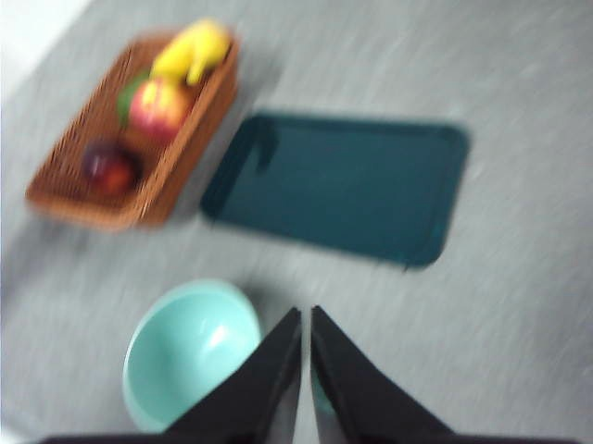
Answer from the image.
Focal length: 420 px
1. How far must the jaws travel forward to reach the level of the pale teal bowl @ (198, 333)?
The pale teal bowl is 8.8 inches ahead.
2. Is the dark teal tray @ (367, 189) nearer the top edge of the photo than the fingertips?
Yes.
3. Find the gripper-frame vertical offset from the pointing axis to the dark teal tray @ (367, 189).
The gripper's vertical error to the dark teal tray @ (367, 189), expressed in its own frame, is 1.9 inches down.
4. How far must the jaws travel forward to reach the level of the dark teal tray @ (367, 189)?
The dark teal tray is 11.6 inches ahead.
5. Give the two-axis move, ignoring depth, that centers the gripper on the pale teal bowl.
3.9 inches to the left and 6.7 inches down, roughly.
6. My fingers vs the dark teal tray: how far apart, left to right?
Looks like 2.5 inches to the right.
